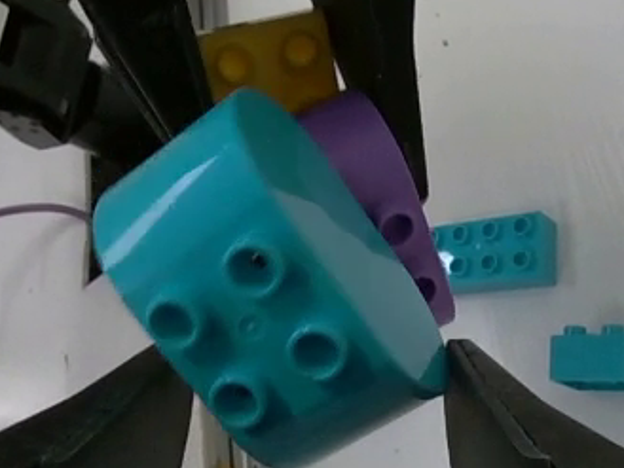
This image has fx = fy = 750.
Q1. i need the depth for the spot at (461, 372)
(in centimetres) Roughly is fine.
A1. 13 cm

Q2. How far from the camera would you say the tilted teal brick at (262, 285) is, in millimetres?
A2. 110 mm

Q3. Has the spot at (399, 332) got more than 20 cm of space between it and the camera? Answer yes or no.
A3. No

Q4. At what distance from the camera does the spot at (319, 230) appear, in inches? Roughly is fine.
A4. 5 in

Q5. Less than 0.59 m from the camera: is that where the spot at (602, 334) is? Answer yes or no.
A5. Yes

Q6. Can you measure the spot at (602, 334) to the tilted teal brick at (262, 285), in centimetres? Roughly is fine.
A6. 22 cm

